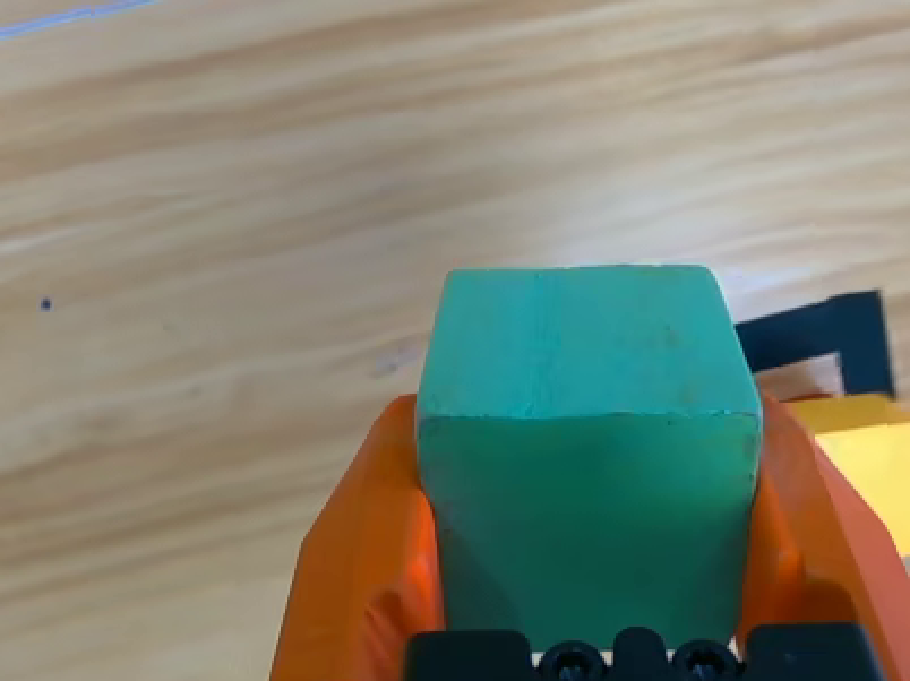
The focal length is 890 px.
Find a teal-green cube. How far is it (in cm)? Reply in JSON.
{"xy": [587, 428], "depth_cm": 11.3}
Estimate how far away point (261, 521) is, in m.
0.328
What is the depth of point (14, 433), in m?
0.318
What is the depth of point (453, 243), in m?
0.314
